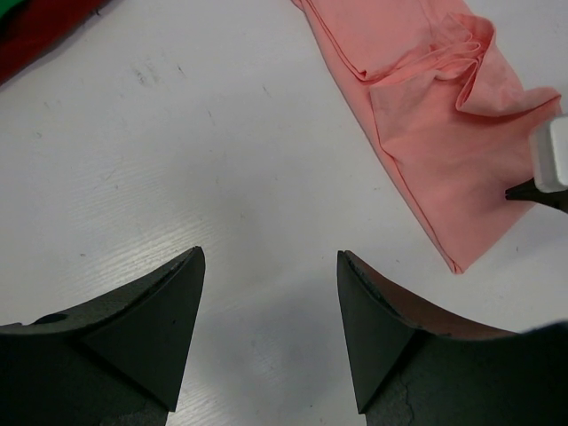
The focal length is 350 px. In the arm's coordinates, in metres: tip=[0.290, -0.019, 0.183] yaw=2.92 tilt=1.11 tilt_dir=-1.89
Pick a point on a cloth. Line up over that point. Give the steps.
Cloth: at (445, 111)
Going straight down, the gripper lands at: (242, 276)
Offset right in the image ≈ 0.204 m
Offset up in the image ≈ 0.173 m
Image right, in the arm's axes = (cos(yaw), sin(yaw)) = (cos(2.92), sin(2.92)) = (-0.976, 0.220)
Image up, in the arm's axes = (-sin(yaw), cos(yaw)) = (-0.220, -0.976)
Move = offset right · image right + offset up · image up = 0.204 · (-0.976, 0.220) + 0.173 · (-0.220, -0.976) = (-0.237, -0.124) m
New position = tip + move = (0.290, -0.019) + (-0.237, -0.124) = (0.053, -0.143) m
Length of the move = √((-0.237)² + (-0.124)²) = 0.267 m
Lined up before moving (within 0.02 m)? 0.267 ≥ 0.02, so no
